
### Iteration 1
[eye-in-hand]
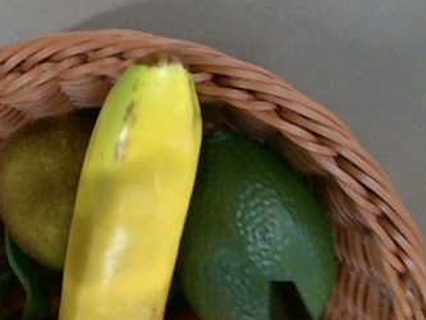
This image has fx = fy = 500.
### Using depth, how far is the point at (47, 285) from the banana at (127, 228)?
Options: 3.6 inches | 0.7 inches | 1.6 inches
3.6 inches

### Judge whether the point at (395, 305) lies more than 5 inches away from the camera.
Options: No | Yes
Yes

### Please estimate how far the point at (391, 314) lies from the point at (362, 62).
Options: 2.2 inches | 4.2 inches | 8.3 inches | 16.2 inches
4.2 inches

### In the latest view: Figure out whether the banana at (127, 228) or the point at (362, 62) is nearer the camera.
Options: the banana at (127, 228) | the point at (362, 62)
the banana at (127, 228)


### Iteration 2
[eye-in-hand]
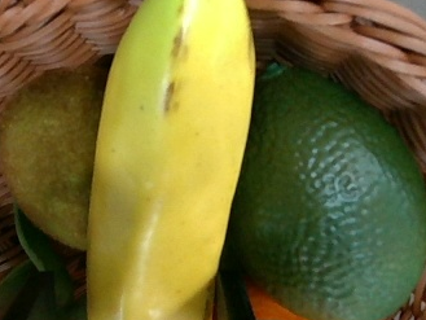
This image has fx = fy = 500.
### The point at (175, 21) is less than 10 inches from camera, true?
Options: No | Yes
Yes

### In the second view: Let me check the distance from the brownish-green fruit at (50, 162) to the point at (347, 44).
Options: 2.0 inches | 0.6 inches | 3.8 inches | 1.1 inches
3.8 inches

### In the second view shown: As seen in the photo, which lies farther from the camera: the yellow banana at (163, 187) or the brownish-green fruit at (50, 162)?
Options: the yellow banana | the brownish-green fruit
the brownish-green fruit

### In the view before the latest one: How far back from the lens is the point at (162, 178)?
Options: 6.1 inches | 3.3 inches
6.1 inches

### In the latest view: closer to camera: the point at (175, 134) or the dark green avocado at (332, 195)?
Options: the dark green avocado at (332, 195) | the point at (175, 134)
the point at (175, 134)

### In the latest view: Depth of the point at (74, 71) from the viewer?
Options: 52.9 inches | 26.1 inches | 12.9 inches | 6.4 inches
6.4 inches

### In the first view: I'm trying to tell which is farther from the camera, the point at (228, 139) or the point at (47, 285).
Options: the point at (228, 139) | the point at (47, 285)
the point at (47, 285)

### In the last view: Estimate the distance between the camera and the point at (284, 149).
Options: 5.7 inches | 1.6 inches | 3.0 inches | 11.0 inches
5.7 inches

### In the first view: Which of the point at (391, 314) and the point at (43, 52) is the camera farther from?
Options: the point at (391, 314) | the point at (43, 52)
the point at (391, 314)

